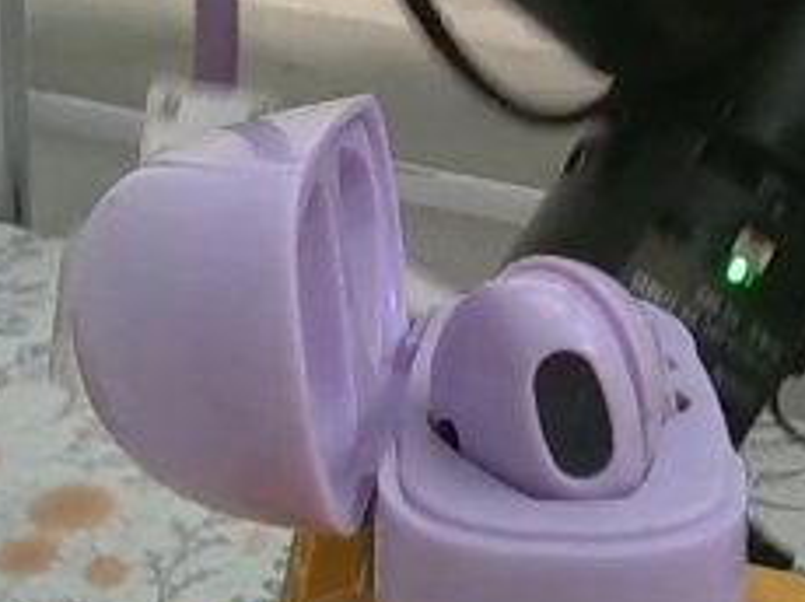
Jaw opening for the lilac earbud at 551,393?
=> Around 0.013m.
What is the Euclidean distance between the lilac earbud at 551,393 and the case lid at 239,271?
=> Around 0.017m.
